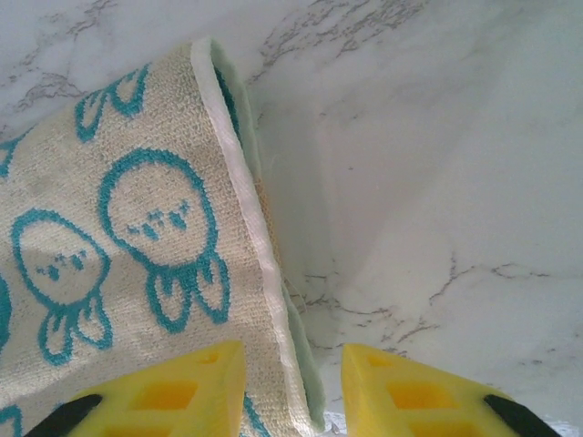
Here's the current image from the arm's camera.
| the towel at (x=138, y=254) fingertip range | 7.6 centimetres |
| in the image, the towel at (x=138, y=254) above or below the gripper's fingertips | above |
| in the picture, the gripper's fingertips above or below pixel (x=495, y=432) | above |
